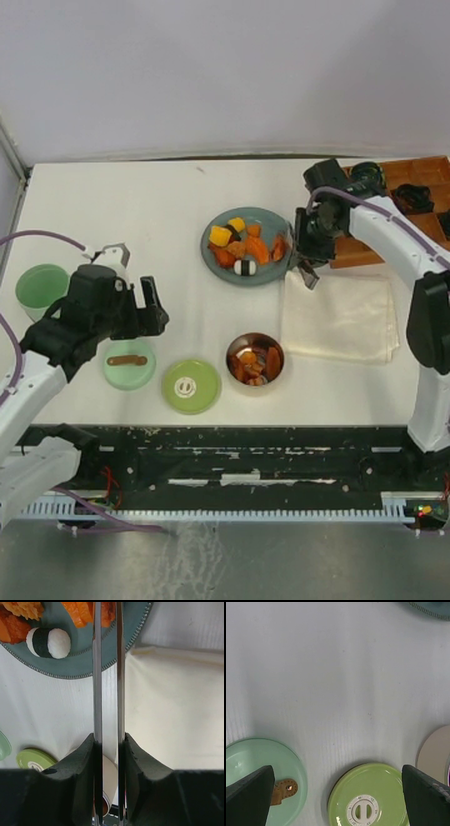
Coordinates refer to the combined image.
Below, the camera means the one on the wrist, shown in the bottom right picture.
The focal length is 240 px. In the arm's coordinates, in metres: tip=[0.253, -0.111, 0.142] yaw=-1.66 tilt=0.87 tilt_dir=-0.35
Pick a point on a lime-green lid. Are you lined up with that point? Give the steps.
Lime-green lid: at (367, 807)
Spot straight below the gripper: (305, 750)
Gap right in the picture ≈ 0.074 m
Gap up in the picture ≈ -0.074 m
Picture right, in the arm's axes = (cos(yaw), sin(yaw)) = (cos(-1.66), sin(-1.66)) = (-0.089, -0.996)
Picture up, in the arm's axes = (-sin(yaw), cos(yaw)) = (0.996, -0.089)
Move = gap right × picture right + gap up × picture up = 0.074 × (-0.089, -0.996) + (-0.074) × (0.996, -0.089) = (-0.080, -0.067) m
Goal = tip + move = (0.253, -0.111) + (-0.080, -0.067) = (0.173, -0.178) m
Distance to move = √((-0.080)² + (-0.067)²) = 0.104 m
Lined up (within 0.02 m)? 0.104 ≥ 0.02, so no
